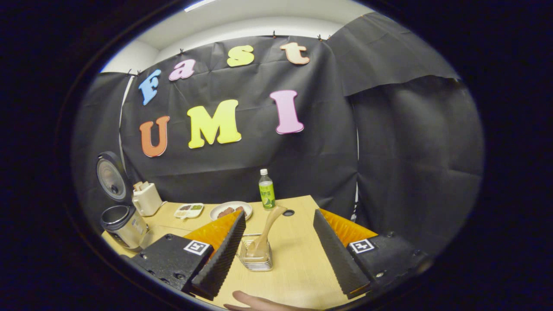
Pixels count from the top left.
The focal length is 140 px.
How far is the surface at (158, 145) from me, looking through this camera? 68.6 cm
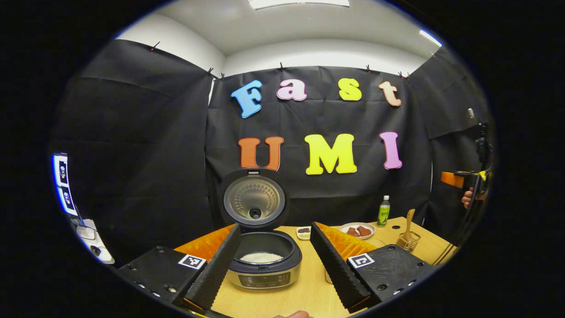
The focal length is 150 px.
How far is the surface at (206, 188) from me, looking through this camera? 95.3 cm
